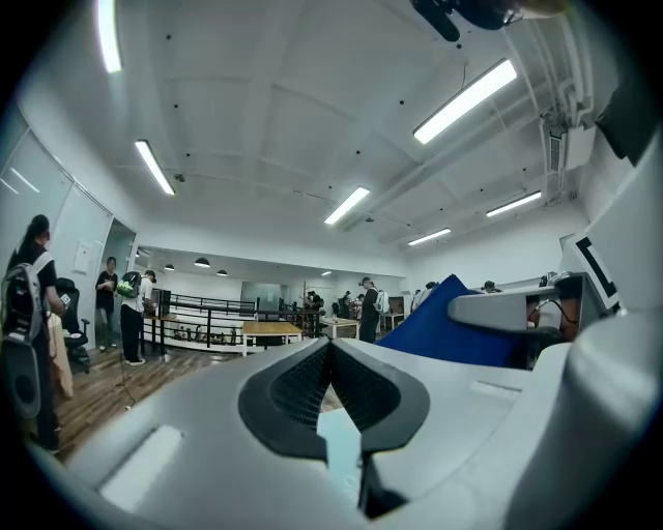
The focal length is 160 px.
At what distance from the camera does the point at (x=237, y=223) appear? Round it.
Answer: around 3.40 m
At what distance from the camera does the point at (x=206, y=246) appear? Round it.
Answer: around 2.99 m
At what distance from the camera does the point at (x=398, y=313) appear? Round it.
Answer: around 5.44 m
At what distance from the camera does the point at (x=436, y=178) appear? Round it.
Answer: around 2.50 m
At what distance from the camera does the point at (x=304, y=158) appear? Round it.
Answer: around 2.50 m
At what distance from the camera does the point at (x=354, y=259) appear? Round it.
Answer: around 4.74 m
